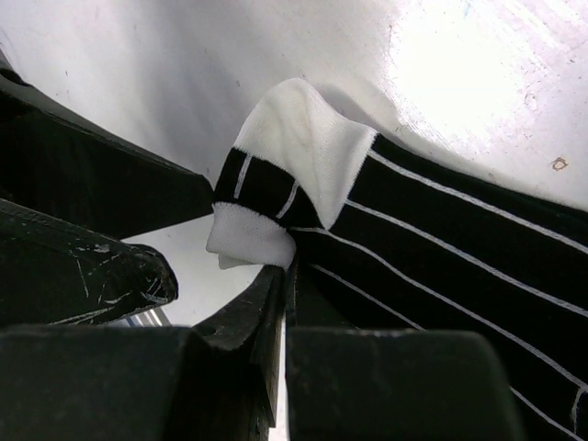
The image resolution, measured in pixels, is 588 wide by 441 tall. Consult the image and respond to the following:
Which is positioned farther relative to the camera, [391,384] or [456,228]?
[456,228]

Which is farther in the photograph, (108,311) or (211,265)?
(211,265)

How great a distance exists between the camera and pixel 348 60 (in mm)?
106

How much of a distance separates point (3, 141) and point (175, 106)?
2.93 inches

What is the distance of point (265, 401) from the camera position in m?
0.071

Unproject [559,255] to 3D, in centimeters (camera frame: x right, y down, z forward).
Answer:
(5.9, 0.9, 8.2)

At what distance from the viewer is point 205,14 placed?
0.139m

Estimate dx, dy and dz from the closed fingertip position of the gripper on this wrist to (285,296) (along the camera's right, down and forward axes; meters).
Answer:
(0.001, 0.004, -0.046)

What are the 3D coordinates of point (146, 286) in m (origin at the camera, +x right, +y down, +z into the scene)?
(-0.037, 0.016, 0.085)

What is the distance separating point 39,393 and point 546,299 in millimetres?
98

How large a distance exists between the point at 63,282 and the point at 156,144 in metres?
0.134

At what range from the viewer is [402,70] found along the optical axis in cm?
9.7

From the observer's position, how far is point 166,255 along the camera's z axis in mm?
247

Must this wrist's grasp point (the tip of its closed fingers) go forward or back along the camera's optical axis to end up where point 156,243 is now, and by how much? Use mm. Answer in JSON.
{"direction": "forward", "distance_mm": 102}

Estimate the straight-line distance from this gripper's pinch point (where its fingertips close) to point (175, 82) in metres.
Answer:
0.100

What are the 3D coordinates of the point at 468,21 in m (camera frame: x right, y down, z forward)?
(0.039, -0.046, 0.083)

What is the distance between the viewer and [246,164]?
0.401 feet

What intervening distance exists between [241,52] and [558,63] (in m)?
0.101

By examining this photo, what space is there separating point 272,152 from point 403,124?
0.142 feet

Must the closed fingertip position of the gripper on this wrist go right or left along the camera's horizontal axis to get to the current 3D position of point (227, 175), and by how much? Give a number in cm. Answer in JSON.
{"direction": "left", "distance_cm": 2.0}

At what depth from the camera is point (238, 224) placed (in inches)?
4.83

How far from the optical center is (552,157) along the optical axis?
82mm

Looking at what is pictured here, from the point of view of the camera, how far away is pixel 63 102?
0.273 m

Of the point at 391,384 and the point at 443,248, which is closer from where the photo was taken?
the point at 391,384

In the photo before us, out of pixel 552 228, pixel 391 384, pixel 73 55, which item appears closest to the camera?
pixel 391 384

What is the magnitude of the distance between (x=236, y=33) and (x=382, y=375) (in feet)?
0.438

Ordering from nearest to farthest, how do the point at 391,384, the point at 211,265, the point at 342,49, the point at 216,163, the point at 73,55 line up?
1. the point at 391,384
2. the point at 342,49
3. the point at 216,163
4. the point at 211,265
5. the point at 73,55
